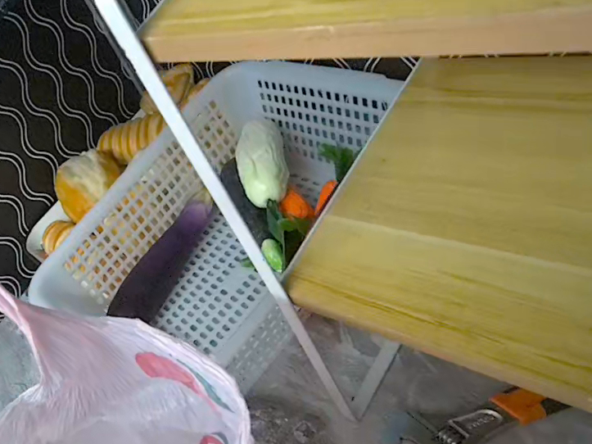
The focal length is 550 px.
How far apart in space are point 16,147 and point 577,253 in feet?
2.187

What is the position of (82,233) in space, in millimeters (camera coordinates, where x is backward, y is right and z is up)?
(-553, -229, -10)

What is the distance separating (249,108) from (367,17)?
49.2 centimetres

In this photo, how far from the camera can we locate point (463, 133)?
38.1 centimetres

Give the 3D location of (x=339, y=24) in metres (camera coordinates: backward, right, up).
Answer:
(-0.179, 0.010, 0.054)

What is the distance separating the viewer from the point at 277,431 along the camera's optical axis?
46.3cm

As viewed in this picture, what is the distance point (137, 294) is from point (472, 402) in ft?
1.010

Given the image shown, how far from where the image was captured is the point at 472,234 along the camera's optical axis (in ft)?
1.087

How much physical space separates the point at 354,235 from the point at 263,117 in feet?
1.052

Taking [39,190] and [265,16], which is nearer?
[265,16]

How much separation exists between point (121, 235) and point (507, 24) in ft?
1.625

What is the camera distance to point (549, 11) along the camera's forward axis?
0.495 ft

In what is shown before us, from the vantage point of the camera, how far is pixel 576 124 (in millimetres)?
359

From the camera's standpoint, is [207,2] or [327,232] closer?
[207,2]

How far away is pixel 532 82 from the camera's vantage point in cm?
39.0

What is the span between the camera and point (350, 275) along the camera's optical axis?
1.111 feet

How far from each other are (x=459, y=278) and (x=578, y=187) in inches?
2.81

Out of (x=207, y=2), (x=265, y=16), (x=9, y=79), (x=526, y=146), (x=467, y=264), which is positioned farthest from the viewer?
(x=9, y=79)

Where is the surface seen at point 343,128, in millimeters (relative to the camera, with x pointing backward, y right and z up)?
(-587, 38, 84)

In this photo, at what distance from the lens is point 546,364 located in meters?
0.277

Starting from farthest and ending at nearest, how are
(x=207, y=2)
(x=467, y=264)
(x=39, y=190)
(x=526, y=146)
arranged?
(x=39, y=190) > (x=526, y=146) > (x=467, y=264) > (x=207, y=2)

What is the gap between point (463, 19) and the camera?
16.1 cm

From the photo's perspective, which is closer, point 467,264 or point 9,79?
point 467,264
